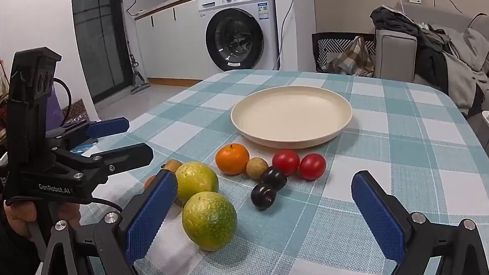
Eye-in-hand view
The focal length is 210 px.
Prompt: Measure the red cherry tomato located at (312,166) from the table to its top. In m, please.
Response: Its top is 0.03 meters up.

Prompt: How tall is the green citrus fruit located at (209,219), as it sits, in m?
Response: It's 0.05 meters tall.

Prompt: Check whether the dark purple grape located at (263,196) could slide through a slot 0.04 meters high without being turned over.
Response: Yes.

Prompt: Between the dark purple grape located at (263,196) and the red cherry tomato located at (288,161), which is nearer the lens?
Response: It looks like the dark purple grape is nearer.

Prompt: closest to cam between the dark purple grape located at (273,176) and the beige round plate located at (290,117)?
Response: Pretty sure it's the dark purple grape.

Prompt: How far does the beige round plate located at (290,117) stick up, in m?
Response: I'd say 0.03 meters.

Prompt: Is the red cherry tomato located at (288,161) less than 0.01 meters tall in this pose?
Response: No.

